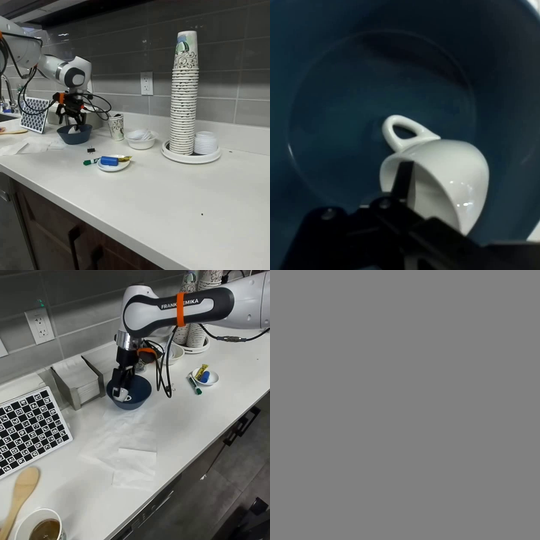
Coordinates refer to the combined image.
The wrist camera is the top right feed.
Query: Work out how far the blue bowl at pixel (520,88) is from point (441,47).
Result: around 0.053 meters
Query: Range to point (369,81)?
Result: around 0.188 meters
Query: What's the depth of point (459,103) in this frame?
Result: around 0.208 meters
